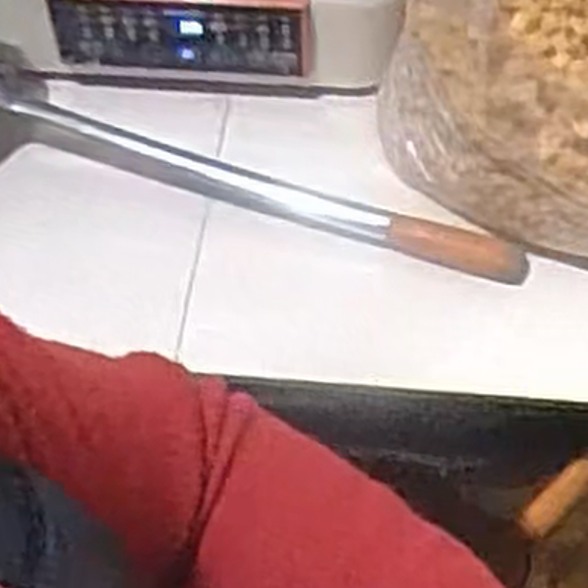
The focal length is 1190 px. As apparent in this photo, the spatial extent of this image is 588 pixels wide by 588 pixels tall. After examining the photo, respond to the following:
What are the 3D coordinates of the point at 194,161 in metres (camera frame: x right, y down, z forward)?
(-0.075, -0.101, 0.924)

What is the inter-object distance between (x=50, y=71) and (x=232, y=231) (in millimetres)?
209

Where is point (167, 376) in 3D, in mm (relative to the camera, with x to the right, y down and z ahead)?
(-49, 32, 466)

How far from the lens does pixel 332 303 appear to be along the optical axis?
3.017 feet

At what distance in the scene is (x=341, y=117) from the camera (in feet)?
3.210

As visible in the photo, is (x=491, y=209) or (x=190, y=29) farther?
(x=190, y=29)

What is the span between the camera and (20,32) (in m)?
0.981

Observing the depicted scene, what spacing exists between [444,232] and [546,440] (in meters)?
0.185

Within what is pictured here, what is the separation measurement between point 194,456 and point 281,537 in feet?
0.143

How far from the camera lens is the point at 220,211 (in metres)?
0.931

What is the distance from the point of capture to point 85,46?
977 mm

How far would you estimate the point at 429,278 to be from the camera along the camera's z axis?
2.925 ft

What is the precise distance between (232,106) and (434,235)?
0.703 feet

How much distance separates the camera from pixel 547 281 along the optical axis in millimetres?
878

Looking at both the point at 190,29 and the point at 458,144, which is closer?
the point at 458,144

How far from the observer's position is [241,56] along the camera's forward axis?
0.966 metres

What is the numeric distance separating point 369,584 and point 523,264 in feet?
1.580

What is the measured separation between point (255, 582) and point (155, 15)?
61.8cm

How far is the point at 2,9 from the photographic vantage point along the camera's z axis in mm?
975

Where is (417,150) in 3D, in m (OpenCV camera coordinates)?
(0.095, -0.109, 0.909)
